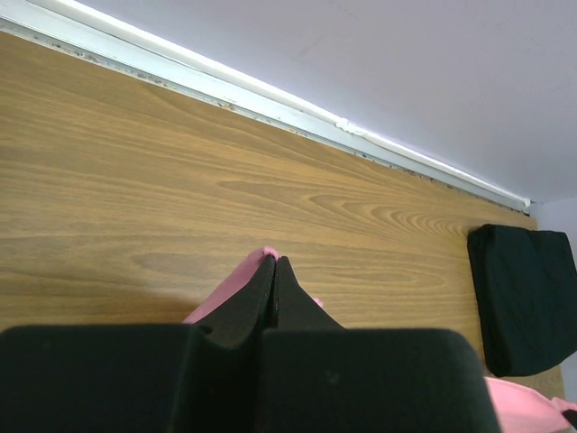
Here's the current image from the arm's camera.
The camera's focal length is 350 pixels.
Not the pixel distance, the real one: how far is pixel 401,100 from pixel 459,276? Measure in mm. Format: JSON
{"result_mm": 264}

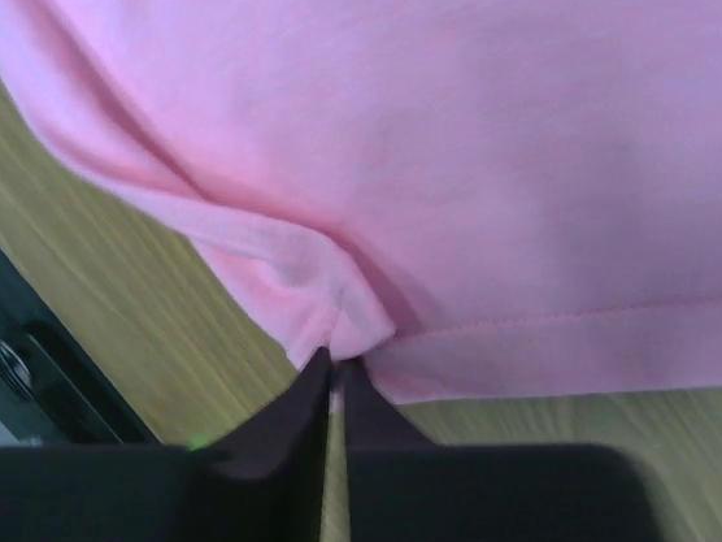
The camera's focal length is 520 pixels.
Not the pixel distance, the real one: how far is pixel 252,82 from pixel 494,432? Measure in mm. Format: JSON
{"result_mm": 114}

